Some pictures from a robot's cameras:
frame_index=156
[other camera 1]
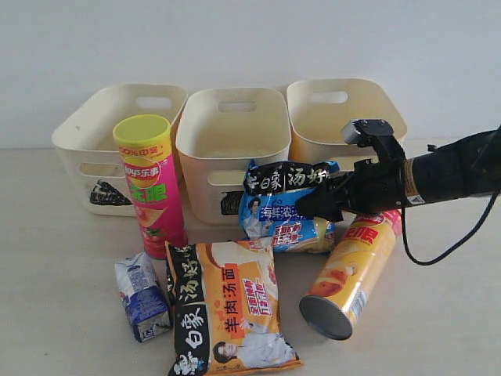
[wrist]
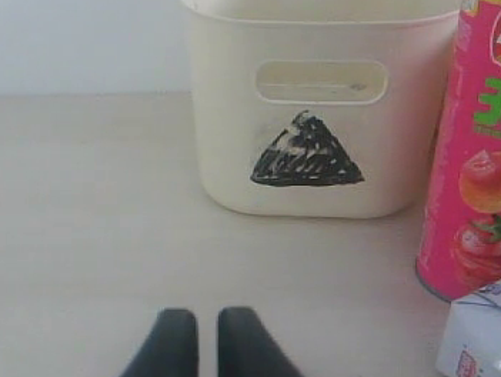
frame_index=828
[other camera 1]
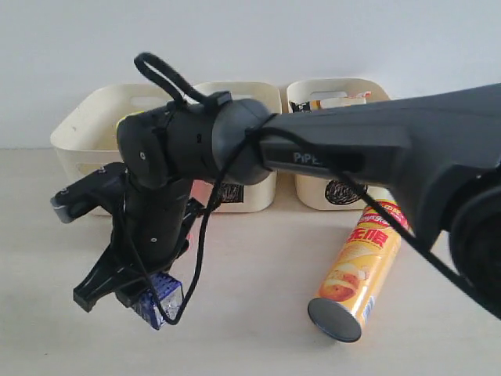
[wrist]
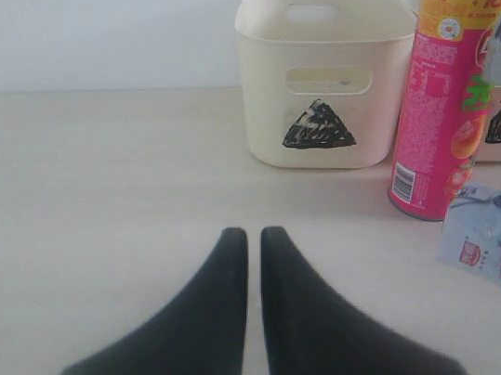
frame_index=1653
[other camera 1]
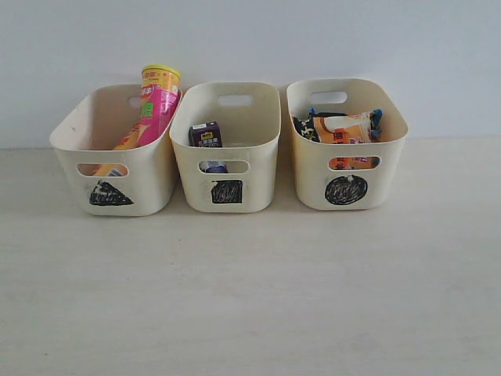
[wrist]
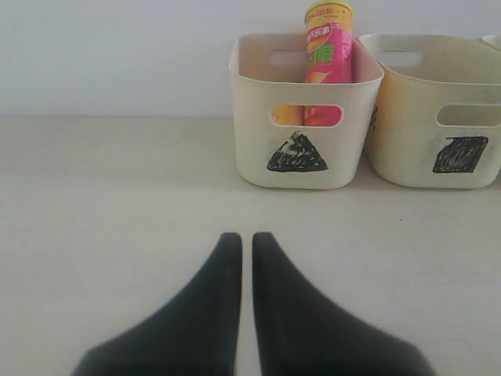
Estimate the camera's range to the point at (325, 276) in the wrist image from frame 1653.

37.5 cm

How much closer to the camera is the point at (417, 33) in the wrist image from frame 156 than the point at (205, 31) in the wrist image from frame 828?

23.1 cm

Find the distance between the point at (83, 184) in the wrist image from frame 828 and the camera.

49.1 cm

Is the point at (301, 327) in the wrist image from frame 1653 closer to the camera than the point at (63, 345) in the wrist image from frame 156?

yep

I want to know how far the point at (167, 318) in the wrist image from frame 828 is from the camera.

7.4 cm

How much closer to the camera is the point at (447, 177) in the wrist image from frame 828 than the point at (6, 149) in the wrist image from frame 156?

20.8 cm

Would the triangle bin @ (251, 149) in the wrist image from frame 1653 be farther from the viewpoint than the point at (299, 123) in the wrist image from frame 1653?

nope

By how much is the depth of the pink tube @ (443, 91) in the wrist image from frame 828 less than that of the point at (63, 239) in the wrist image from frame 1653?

7.0 cm

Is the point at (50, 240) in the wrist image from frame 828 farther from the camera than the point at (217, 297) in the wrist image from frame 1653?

yep

